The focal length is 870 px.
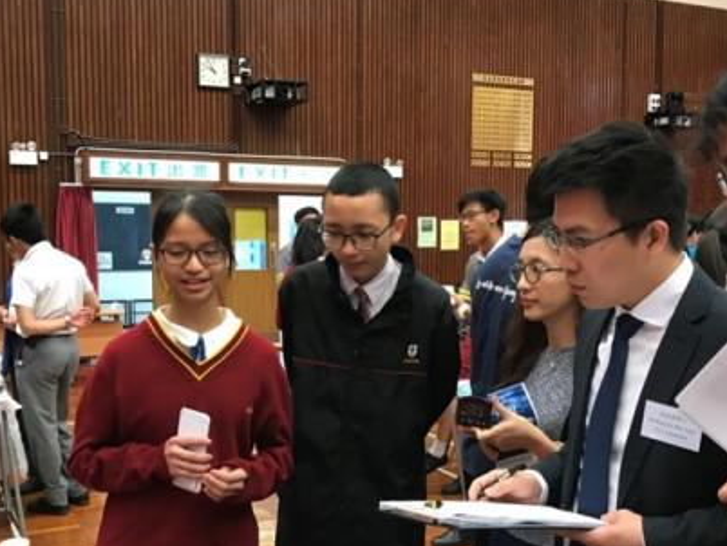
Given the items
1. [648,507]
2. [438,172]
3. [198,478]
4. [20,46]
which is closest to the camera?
[648,507]

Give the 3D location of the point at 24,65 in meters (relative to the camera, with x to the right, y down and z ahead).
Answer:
(-3.56, -2.17, 9.19)

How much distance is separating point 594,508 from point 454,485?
3.87 m

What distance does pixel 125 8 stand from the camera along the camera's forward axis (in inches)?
380

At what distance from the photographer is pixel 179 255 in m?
1.91

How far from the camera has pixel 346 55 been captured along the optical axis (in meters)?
10.8

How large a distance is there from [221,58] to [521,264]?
8.54 meters

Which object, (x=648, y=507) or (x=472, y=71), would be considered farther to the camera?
(x=472, y=71)

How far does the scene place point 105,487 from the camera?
180 cm

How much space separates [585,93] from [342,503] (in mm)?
11187

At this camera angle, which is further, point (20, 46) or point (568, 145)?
point (20, 46)

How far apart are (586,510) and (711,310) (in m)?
0.39

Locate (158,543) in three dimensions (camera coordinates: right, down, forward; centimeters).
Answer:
(-44, 58, 183)

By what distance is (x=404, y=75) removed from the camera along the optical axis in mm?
11168

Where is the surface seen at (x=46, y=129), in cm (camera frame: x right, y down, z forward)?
(-338, -153, 927)

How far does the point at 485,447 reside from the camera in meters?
1.99

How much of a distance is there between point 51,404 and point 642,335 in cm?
432

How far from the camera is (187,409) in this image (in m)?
1.83

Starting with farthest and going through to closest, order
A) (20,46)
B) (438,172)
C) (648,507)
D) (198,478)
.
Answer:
(438,172), (20,46), (198,478), (648,507)

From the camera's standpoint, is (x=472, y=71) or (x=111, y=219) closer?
(x=111, y=219)

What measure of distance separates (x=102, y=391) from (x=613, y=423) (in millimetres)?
1089

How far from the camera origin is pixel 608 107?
12.5 metres

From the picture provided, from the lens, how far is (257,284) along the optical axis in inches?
416
